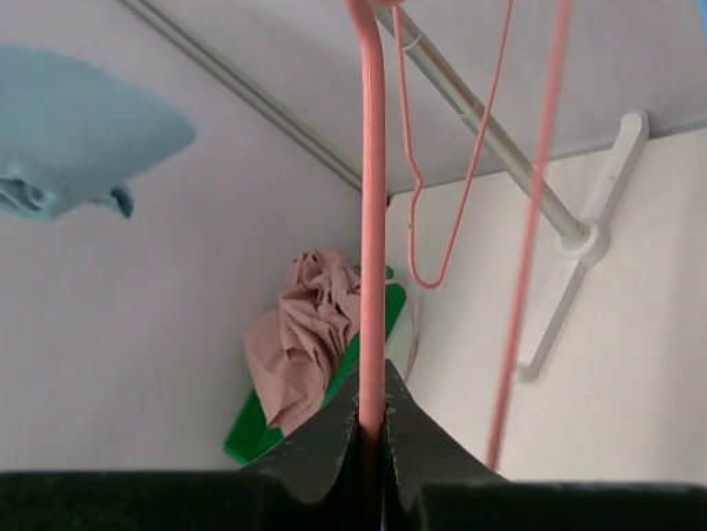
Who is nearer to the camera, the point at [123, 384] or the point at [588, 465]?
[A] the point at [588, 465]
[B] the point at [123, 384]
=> [A]
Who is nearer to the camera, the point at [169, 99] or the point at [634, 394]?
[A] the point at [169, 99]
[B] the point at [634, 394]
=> [B]
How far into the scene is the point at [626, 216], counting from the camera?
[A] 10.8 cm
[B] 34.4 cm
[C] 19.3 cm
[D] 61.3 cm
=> [D]
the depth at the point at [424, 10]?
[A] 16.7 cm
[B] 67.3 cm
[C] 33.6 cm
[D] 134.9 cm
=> [B]
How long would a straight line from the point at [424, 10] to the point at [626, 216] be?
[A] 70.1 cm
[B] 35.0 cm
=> [B]
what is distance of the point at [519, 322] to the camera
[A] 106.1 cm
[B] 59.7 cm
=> [B]
